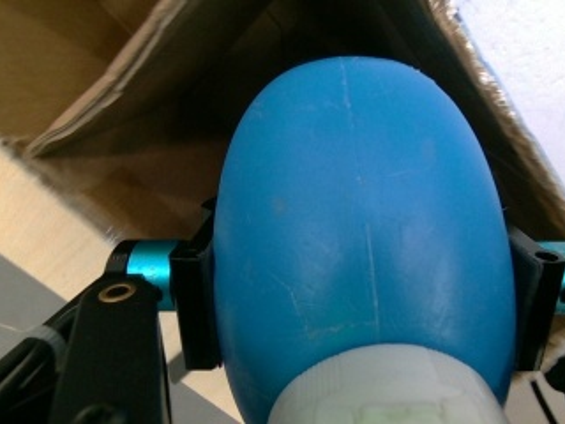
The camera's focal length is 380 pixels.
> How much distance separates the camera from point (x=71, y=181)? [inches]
4.0
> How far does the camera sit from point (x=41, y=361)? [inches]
2.8
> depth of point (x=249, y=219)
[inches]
2.9
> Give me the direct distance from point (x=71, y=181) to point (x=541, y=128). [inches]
10.9
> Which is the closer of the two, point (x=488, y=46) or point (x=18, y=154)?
point (x=18, y=154)
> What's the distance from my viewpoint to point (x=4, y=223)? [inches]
12.3
